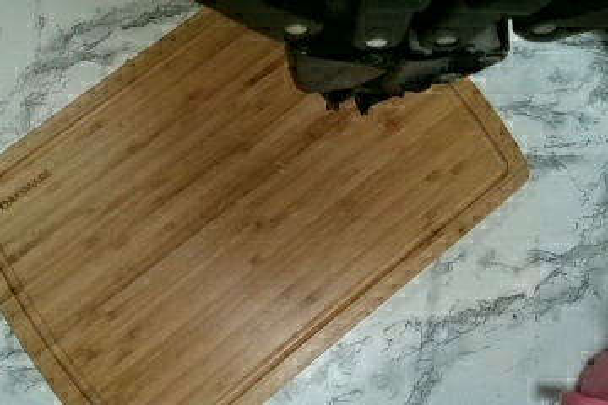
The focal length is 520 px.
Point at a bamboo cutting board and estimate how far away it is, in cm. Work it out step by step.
Pixel: (230, 220)
Endpoints: (135, 58), (337, 339)
Size in pixels = sqrt((337 - 135)^2 + (339 - 58)^2) = 346 px
True size: about 29.2 cm
Distance from the camera = focal length * true size / size in pixels = 520 * 29.2 / 346 = 43.9 cm
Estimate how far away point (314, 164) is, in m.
0.43
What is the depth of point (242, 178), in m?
0.43
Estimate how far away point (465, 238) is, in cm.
42.3
